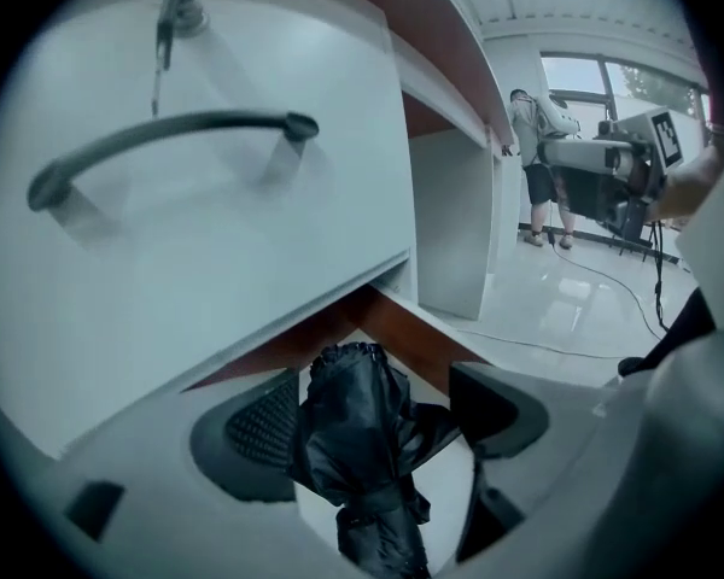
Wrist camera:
distance from camera to the surface at <281, 145>	0.063 meters
distance from camera to the surface at <460, 373>	0.069 meters
distance from camera to the surface at <501, 189>	0.628 meters
distance from camera to the surface at <397, 287>	0.208 meters
distance from camera to the surface at <303, 140>	0.067 meters
distance from camera to the surface at <443, 259>	0.667 meters
the surface at <469, 206> range from camera	0.517 meters
